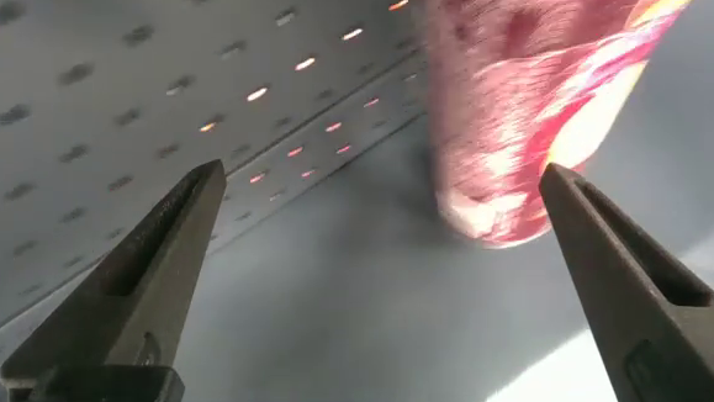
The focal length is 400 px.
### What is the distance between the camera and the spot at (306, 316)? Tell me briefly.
It's roughly 22.2 centimetres from the lens.

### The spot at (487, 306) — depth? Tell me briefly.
20.8 centimetres, roughly.

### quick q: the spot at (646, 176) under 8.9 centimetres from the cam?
no

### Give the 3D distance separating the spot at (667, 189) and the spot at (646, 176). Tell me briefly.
Roughly 1.1 centimetres.

